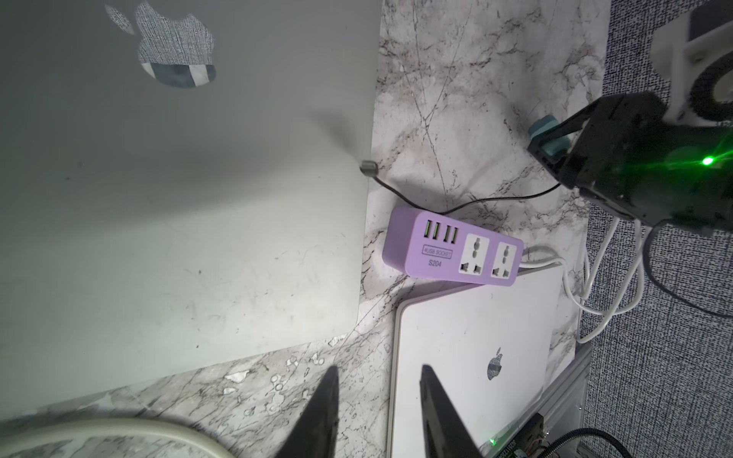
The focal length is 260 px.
<question>Work out whether the spot at (364, 396) or the spot at (297, 263) is the more distant one.
A) the spot at (364, 396)
B) the spot at (297, 263)</question>
<answer>A)</answer>
<question>How far off is the spot at (137, 154) from whoever took this picture?
A) 60 mm
B) 211 mm
C) 112 mm</question>
<answer>C)</answer>
<question>For this image, determine the depth of the spot at (485, 269).
A) 124 mm
B) 239 mm</question>
<answer>B)</answer>
<question>How far from the camera would you say the spot at (608, 87) is?
A) 1788 mm
B) 415 mm
C) 862 mm
D) 200 mm</question>
<answer>B)</answer>
<question>What's the z-distance of the spot at (529, 162) from the camera?
A) 624 mm
B) 299 mm
C) 1304 mm</question>
<answer>B)</answer>
<question>how far away is the spot at (208, 211) from the camera in this shot
A) 184 mm
B) 261 mm
C) 91 mm
D) 130 mm</question>
<answer>D)</answer>
